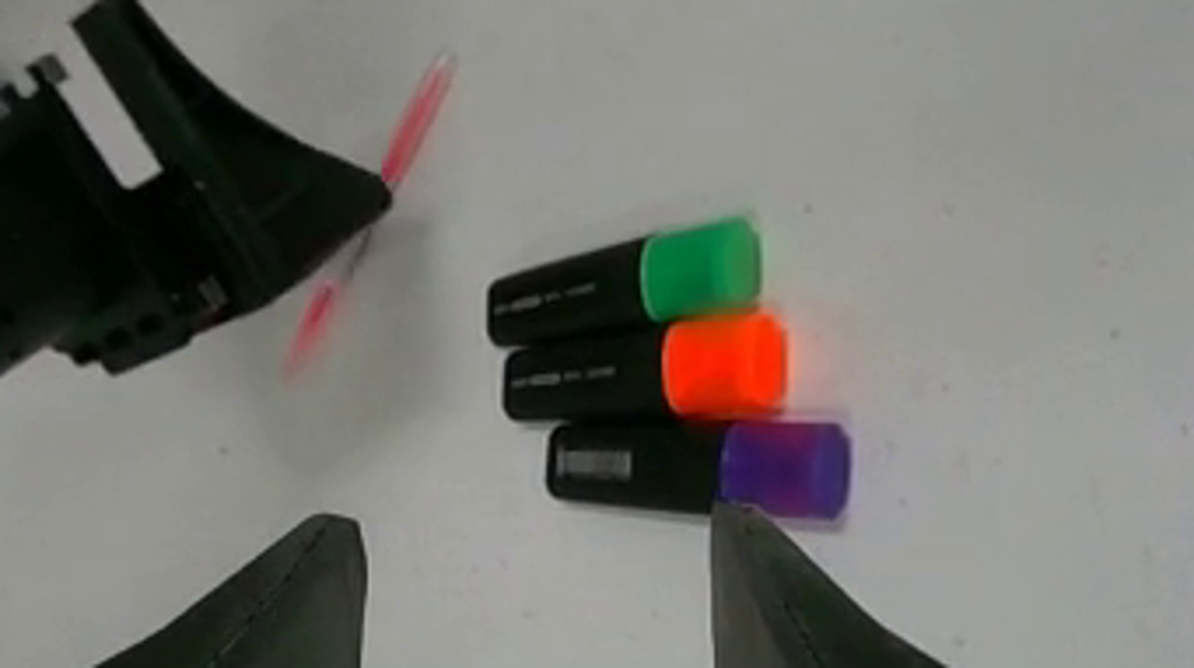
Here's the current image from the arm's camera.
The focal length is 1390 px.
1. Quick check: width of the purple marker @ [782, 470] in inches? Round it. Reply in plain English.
1 in
